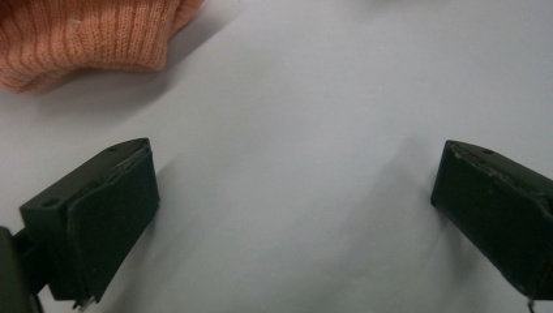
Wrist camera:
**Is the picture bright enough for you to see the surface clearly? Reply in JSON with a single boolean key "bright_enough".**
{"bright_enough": true}

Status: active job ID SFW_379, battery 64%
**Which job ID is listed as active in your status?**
SFW_379

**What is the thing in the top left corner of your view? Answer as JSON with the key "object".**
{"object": "orange ribbed knit fabric item"}

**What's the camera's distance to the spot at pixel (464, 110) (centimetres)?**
about 12.8 centimetres

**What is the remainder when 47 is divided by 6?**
5

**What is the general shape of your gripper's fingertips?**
Blocky, with flat faces

